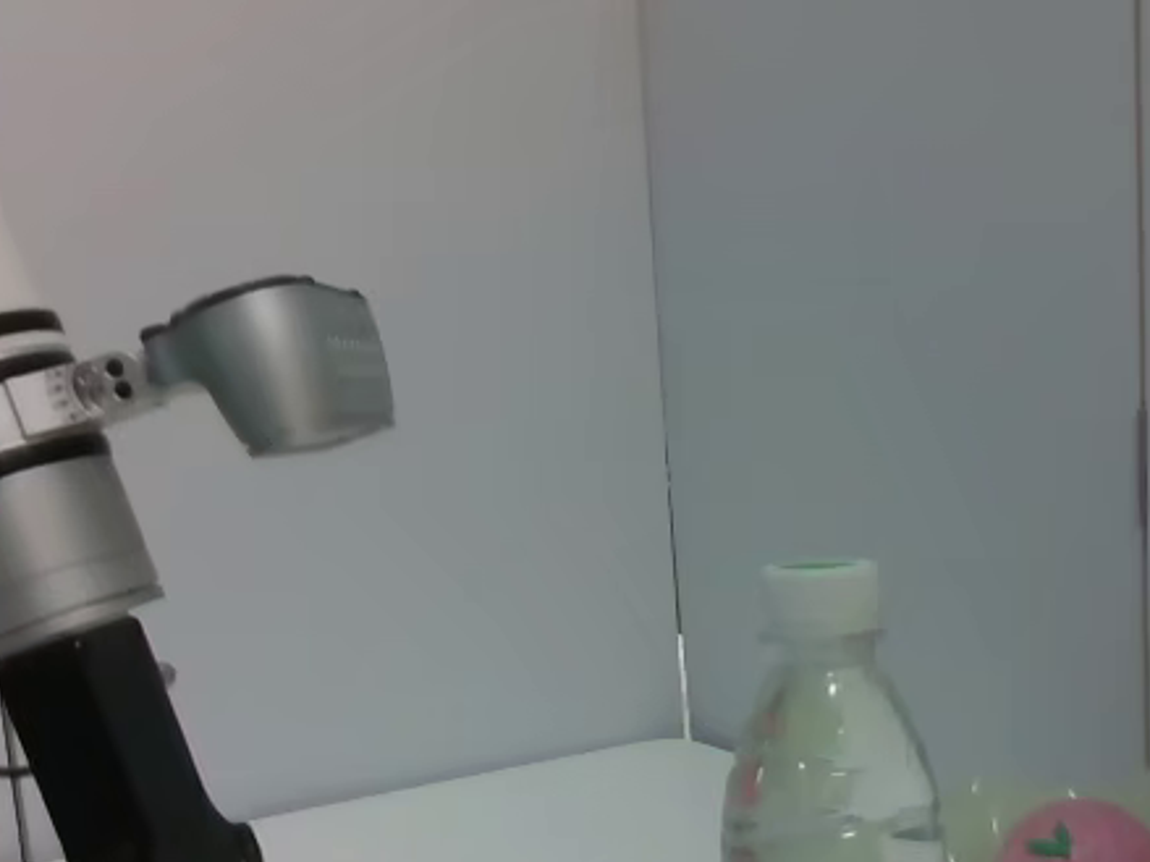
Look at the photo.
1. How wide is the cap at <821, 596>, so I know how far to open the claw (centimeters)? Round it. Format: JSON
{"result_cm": 2}
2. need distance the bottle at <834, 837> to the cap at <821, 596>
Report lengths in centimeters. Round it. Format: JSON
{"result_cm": 6}
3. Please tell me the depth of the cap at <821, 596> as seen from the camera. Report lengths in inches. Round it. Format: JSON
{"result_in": 16}
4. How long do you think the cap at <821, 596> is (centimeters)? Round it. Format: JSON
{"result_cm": 3}
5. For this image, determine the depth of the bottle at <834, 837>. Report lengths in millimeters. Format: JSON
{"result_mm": 402}
